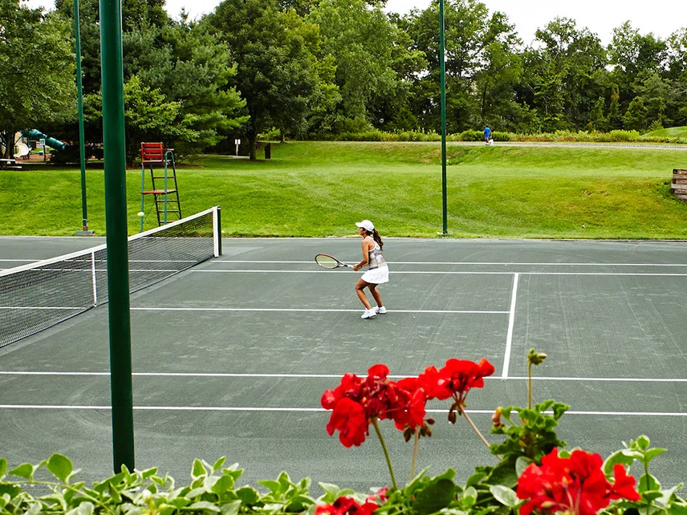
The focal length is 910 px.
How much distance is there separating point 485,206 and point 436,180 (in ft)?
13.4

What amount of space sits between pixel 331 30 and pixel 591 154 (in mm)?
26992

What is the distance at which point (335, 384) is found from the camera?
31.8 feet

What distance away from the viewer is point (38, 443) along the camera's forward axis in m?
8.23

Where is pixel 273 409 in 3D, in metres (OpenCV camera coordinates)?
(-0.64, 1.45, 8.95)

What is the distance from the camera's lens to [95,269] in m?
16.7

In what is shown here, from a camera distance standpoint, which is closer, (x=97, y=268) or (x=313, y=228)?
(x=97, y=268)

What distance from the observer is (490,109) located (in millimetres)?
69140

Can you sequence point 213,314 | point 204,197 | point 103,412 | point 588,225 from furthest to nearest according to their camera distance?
point 204,197 > point 588,225 > point 213,314 > point 103,412

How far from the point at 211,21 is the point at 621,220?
30115 mm

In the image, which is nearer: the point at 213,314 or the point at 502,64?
the point at 213,314

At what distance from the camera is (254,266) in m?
18.5

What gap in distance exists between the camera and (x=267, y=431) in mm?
8312

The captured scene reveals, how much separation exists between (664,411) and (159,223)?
2045cm

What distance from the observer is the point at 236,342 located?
38.9 feet

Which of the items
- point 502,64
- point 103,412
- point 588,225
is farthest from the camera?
point 502,64

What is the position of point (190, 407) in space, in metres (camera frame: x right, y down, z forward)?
(-1.43, 1.44, 9.15)

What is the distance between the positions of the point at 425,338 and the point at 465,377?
919 cm

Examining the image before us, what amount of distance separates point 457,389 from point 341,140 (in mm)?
49847

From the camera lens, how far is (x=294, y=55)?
50.9m

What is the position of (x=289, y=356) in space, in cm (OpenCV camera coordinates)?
(-61, 117, 1107)

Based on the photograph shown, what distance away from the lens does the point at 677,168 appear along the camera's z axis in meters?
30.8

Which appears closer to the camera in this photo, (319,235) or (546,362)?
(546,362)
